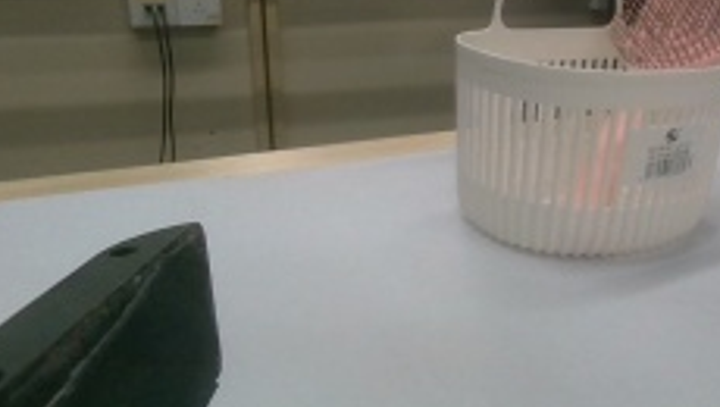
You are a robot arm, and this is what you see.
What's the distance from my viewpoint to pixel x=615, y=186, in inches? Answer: 12.5 inches
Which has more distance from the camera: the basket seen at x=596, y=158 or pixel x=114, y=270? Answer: the basket seen at x=596, y=158
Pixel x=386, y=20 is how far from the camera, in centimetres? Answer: 158.5 centimetres
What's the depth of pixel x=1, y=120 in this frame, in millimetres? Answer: 1402 millimetres
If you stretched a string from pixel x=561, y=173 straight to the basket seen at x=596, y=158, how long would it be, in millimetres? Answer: 18 millimetres
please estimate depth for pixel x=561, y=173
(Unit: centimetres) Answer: 32.1 centimetres
